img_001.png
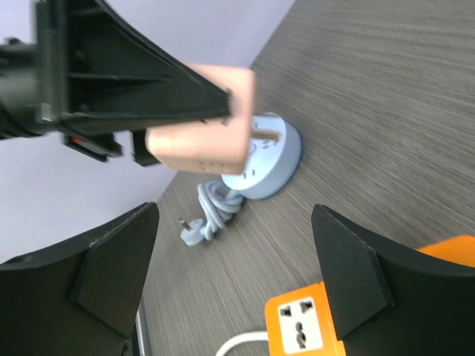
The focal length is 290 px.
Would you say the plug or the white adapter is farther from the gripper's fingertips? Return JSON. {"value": "plug"}
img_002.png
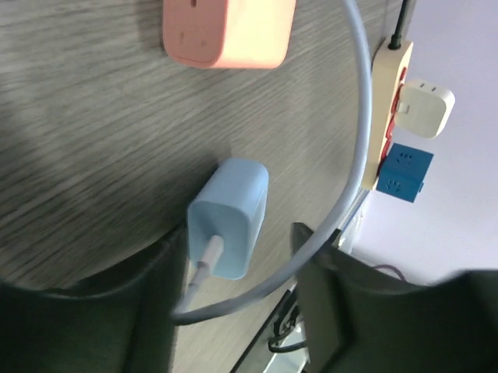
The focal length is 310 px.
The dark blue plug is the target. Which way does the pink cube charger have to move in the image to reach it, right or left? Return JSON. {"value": "right"}
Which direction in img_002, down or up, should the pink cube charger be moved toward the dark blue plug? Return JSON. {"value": "down"}
